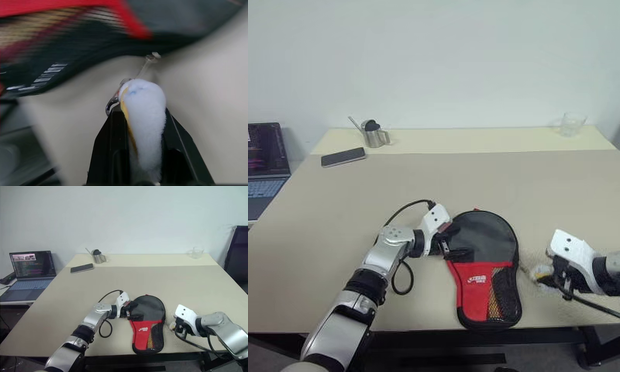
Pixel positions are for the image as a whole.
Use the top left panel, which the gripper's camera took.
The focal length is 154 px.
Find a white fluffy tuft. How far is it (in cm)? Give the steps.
Pixel: (143, 112)
Opposite edges: (130, 135), (164, 124)
Span in the image = √((164 - 130)² + (135 - 124)²) = 36 px
Physical span ≈ 1.5 cm
Depth = focal length · physical span / span in the image = 154 · 1.5 / 36 = 6.4 cm
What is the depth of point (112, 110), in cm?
7.8
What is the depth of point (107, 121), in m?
0.07
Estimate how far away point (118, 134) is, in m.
0.06
